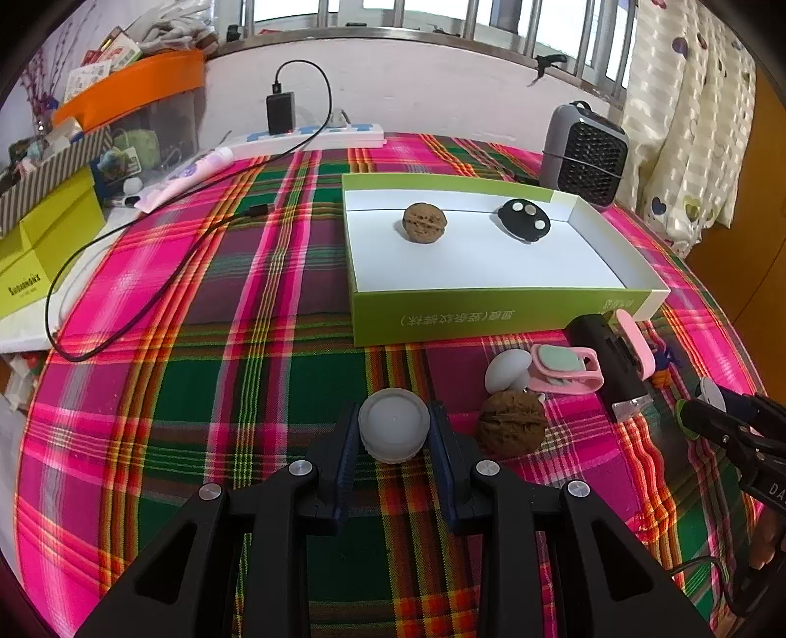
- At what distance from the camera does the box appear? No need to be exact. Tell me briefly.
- Looks like 146 mm.
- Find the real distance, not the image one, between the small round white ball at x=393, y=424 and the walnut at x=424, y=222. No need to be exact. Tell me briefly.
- Around 141 mm, point to point.
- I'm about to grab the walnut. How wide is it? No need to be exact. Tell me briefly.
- Approximately 31 mm.
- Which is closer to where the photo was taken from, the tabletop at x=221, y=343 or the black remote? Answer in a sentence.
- The tabletop is closer.
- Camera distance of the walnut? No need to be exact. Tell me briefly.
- Roughly 195 mm.
